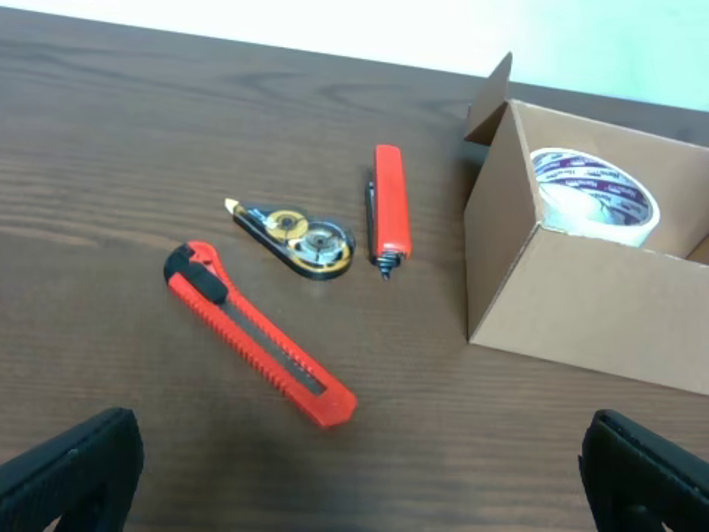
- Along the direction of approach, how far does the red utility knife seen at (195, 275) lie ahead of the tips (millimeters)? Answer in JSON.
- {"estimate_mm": 176}
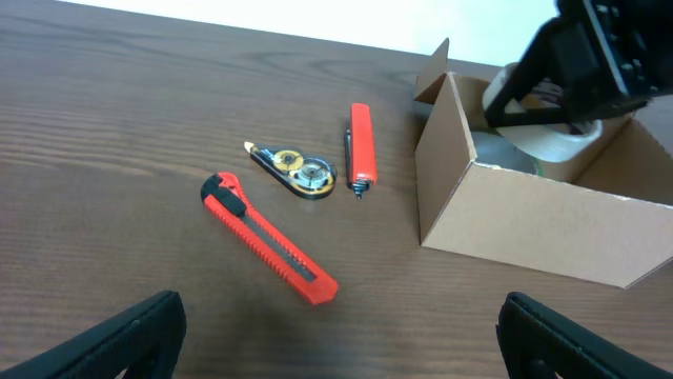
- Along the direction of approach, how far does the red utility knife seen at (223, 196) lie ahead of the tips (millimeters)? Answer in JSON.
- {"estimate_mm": 176}
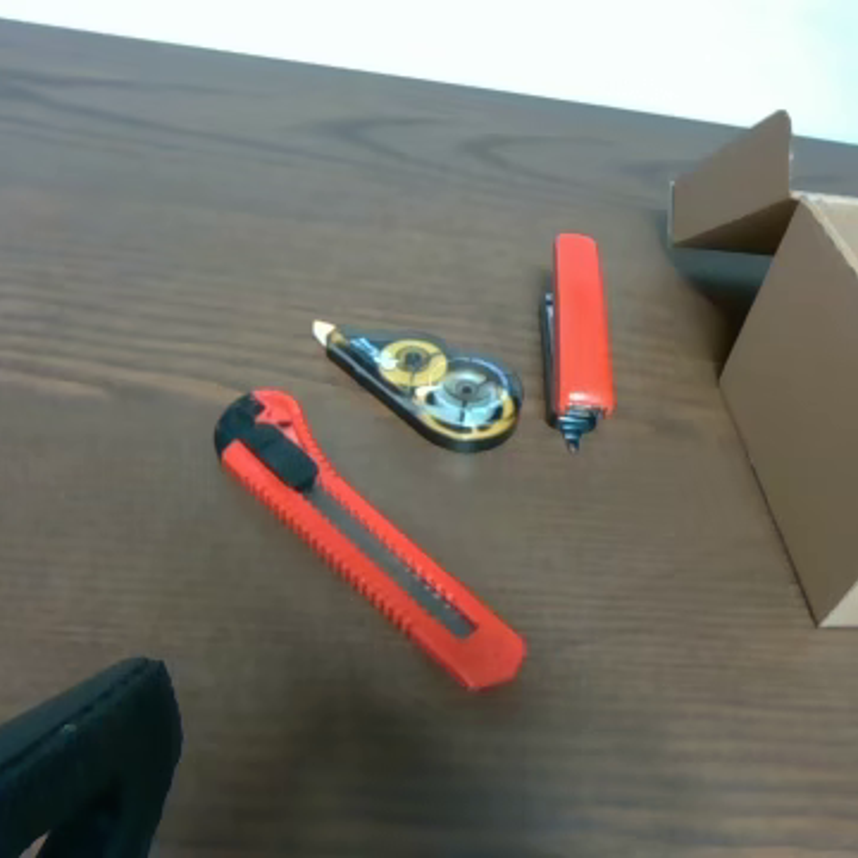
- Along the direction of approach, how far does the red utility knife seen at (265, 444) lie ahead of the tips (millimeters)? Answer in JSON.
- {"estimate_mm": 176}
